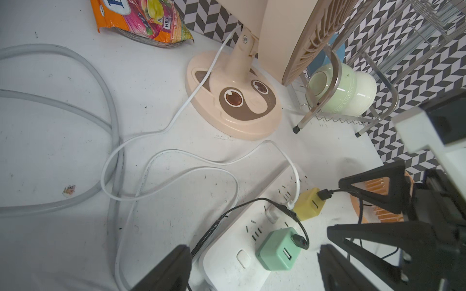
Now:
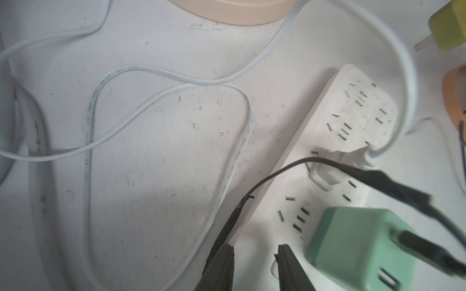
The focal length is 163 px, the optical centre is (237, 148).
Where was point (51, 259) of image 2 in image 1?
[105, 270]
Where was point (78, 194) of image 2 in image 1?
[129, 226]
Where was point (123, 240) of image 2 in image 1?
[152, 261]
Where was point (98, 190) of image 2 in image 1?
[141, 225]
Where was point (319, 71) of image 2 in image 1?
[275, 167]
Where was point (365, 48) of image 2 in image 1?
[301, 156]
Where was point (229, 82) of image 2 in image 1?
[226, 167]
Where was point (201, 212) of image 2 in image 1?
[202, 248]
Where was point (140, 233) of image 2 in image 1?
[163, 258]
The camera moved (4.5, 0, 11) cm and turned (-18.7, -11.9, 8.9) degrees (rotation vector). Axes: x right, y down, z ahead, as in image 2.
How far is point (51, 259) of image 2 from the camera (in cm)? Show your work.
Match in image 1: (105, 270)
Lens distortion: small, but non-square pixels can throw off triangulation
Depth by eye ≈ 10.8 cm
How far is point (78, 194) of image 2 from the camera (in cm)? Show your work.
Match in image 1: (129, 226)
Lens distortion: small
Without the rotation = (129, 226) rotated by (18.7, 11.9, -8.9) degrees = (187, 174)
Disparity in x = 187 - 78 = 109 px
Pixels from centre = 187 - 237 = -50 px
Depth = (focal length · move right - pixels from centre · move ahead) / disparity = (163 · 4.5 - (-50) · 11) / 109 = (733.5 - (-550)) / 109 = 1283.5 / 109 = 11.8 cm
